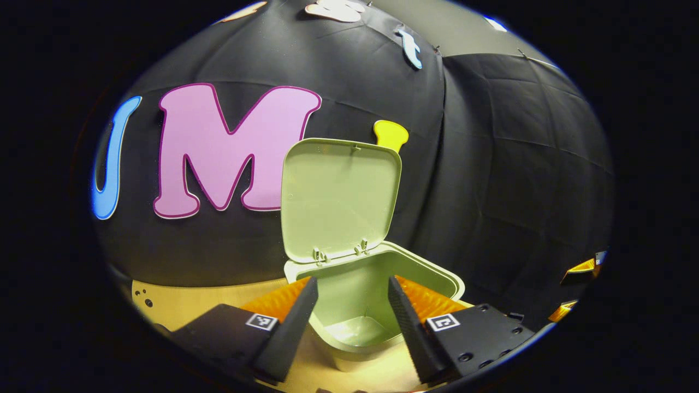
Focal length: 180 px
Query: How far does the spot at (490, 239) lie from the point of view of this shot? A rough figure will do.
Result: 60 centimetres
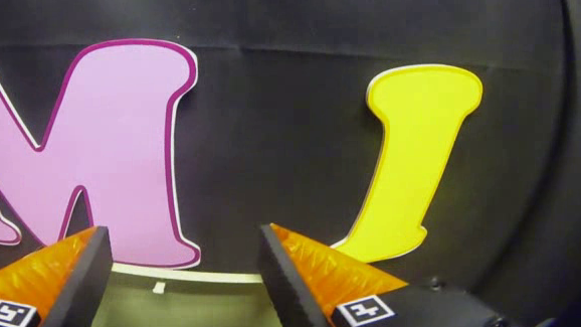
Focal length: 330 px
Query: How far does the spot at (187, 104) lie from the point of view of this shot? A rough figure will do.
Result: 28 centimetres
